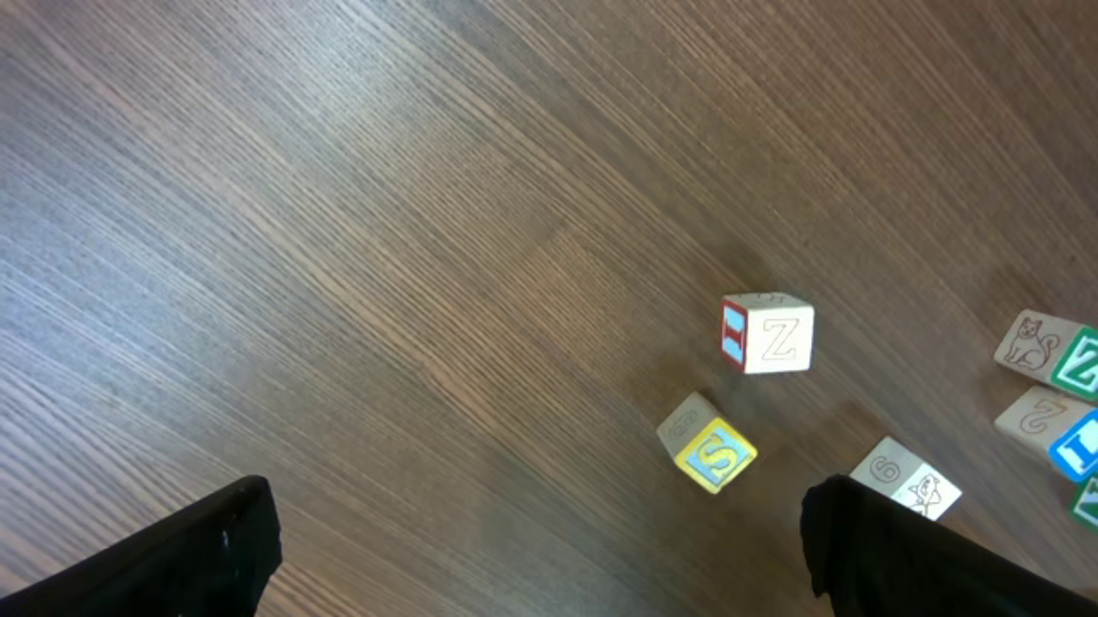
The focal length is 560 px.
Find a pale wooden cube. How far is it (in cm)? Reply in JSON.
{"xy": [767, 323], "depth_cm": 24.3}
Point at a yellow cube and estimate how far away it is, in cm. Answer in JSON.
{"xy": [711, 451], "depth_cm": 25.4}
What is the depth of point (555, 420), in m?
0.277
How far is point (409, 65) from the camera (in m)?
0.234
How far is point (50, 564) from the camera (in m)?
0.272
